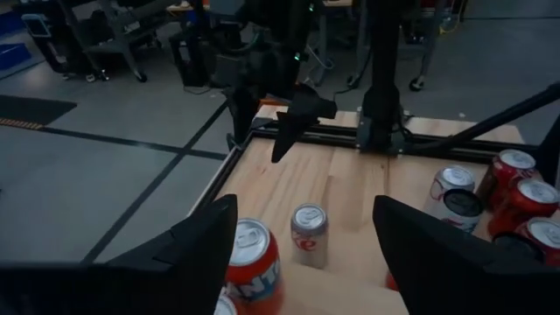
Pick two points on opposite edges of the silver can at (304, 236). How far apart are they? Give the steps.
True size ≈ 5.9 cm
Edge pixels: (291, 236), (327, 236)
Size in the image = 327 - 291 = 36 px
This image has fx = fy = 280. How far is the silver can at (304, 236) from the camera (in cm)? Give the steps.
Depth = focal length · true size / size in the image = 280 · 5.9 / 36 = 45.9 cm
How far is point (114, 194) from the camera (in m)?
1.902
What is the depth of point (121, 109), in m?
2.798
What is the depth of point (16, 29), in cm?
399.7
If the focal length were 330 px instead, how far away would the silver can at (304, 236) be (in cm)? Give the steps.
Depth = focal length · true size / size in the image = 330 · 5.9 / 36 = 54.1 cm
